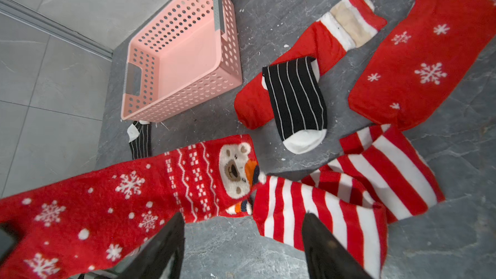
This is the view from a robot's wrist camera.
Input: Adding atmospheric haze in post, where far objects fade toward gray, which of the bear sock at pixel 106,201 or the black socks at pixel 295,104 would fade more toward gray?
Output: The black socks.
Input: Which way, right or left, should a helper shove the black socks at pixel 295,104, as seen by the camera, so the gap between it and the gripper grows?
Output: Right.
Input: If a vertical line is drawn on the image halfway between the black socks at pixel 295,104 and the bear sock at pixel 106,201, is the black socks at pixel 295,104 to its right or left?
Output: Right.
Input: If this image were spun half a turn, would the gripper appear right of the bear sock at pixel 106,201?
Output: No.
